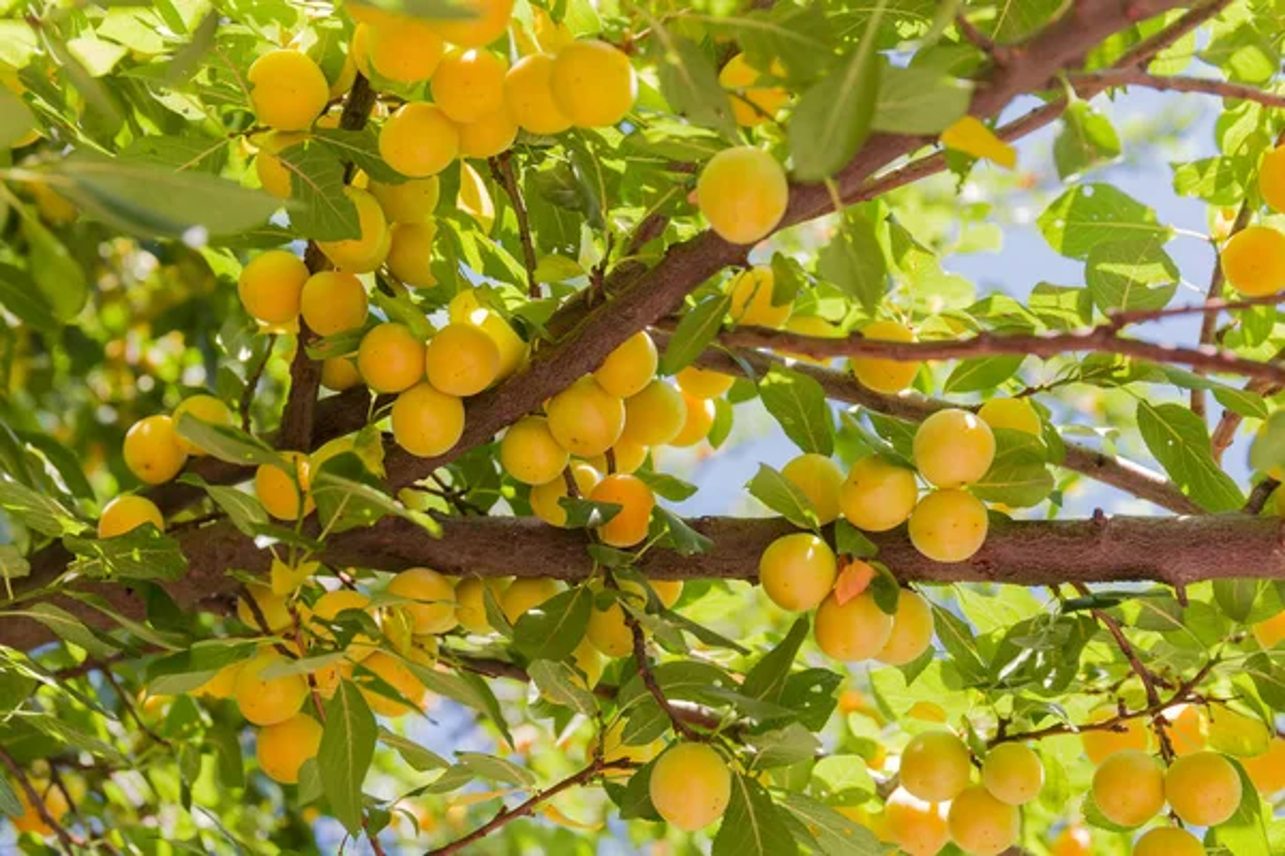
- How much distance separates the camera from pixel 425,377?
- About 74.1 cm.
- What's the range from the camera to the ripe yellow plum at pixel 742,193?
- Around 60.5 cm.
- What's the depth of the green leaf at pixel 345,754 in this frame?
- 69.9 cm, roughly.
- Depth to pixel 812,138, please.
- Approximately 54.7 cm.
